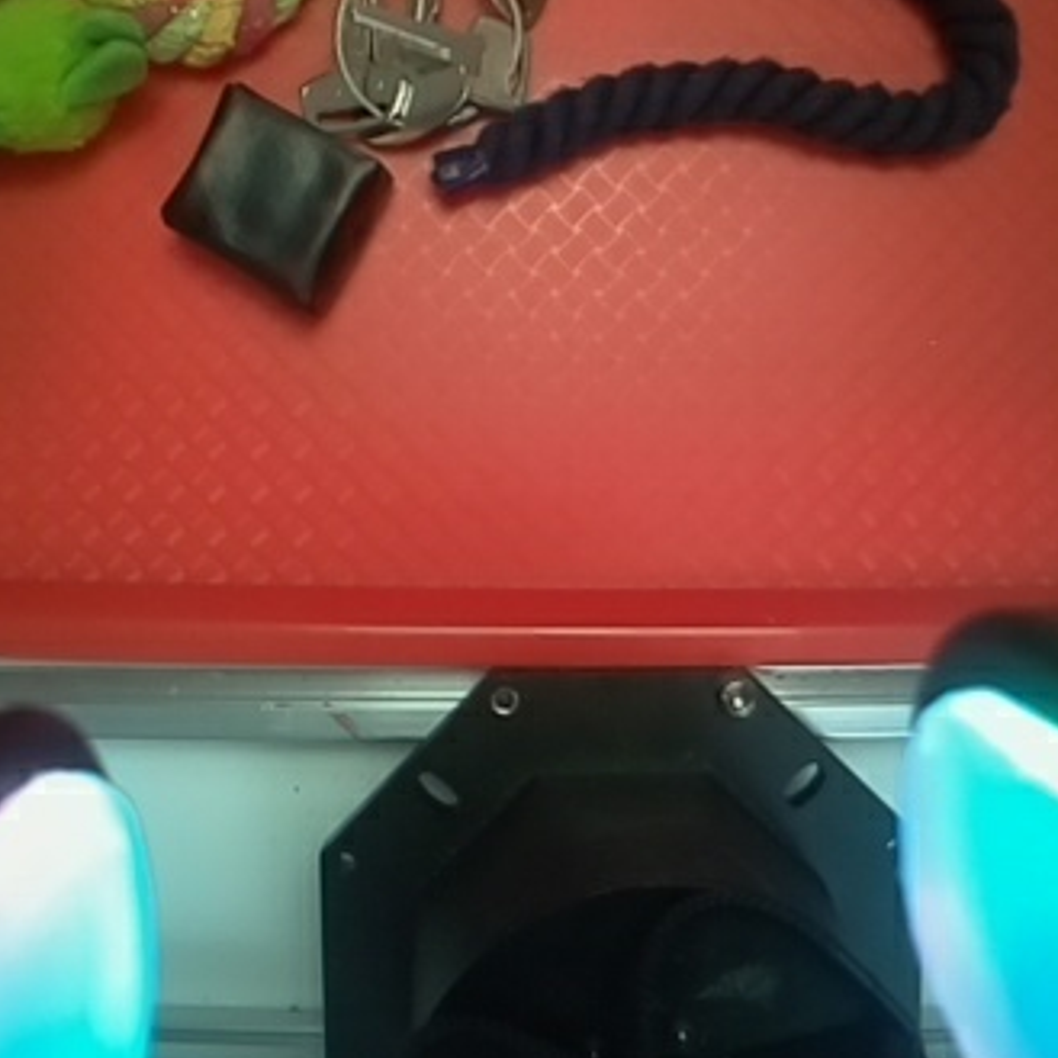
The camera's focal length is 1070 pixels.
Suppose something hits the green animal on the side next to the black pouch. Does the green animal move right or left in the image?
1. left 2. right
1. left
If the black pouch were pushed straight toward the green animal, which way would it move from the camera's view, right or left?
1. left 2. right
1. left
